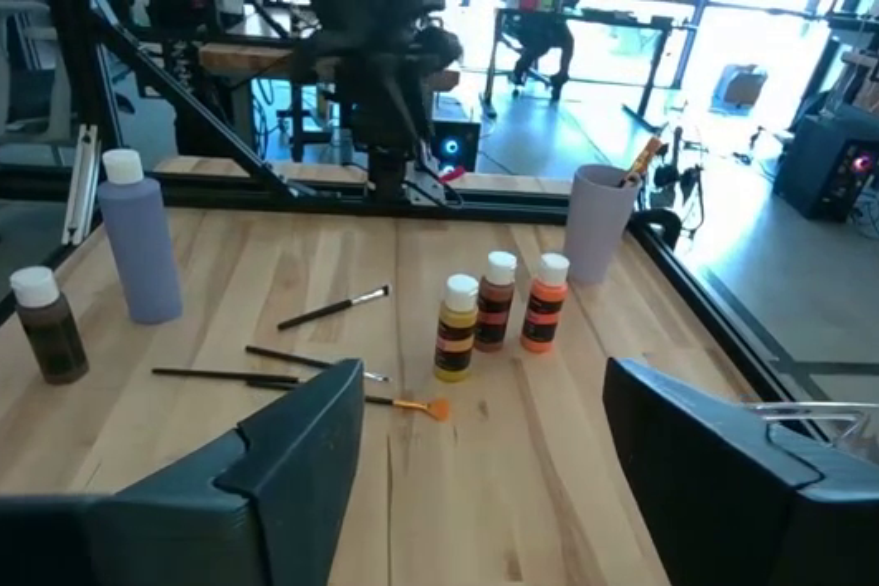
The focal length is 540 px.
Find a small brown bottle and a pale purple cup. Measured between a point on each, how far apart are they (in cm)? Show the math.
Small brown bottle: at (48, 328), depth ≈ 41.8 cm
Pale purple cup: at (598, 224), depth ≈ 62.2 cm
Gap across the image ≈ 50.1 cm
Depth gap = 62.2 - 41.8 = 20.4 cm
Straight-line distance = sqrt(gap across the image^2 + depth gap^2) = sqrt(50.1^2 + 20.4^2) = 54.1 cm
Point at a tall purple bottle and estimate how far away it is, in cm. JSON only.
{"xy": [138, 240], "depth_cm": 47.2}
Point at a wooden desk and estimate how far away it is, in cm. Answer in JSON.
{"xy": [497, 480], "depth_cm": 41.0}
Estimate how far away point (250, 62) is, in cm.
159.8
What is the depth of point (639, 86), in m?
4.461
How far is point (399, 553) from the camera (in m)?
0.353
